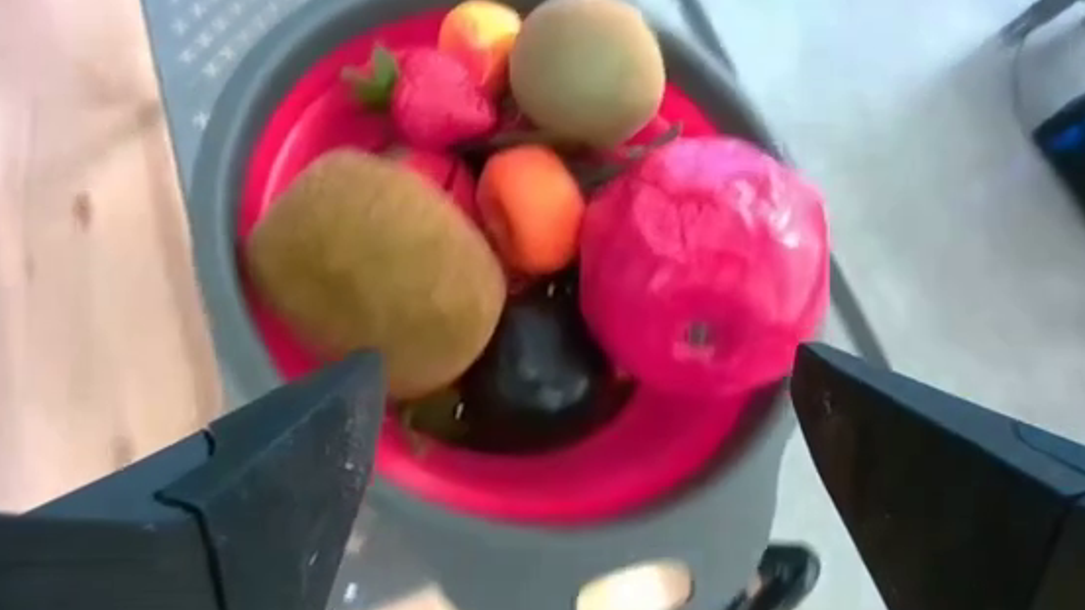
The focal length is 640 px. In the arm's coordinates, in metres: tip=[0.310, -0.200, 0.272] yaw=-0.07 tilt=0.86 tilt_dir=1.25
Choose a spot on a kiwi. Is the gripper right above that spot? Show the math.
Kiwi: at (375, 273)
Going straight down, the gripper lands at: (489, 472)
Gap right in the image ~ -0.040 m
Gap up in the image ~ 0.040 m
Image right, in the arm's axes = (cos(yaw), sin(yaw)) = (cos(-0.07), sin(-0.07)) = (0.998, -0.070)
Image up, in the arm's axes = (-sin(yaw), cos(yaw)) = (0.070, 0.998)
Move = gap right * image right + gap up * image up = -0.040 * (0.998, -0.070) + 0.040 * (0.070, 0.998) = (-0.037, 0.043) m
Goal = tip + move = (0.310, -0.200) + (-0.037, 0.043) = (0.273, -0.157) m
Length of the move = sqrt((-0.037)**2 + 0.043**2) = 0.057 m
Lined up (within 0.02 m)? 0.057 >= 0.02, so no
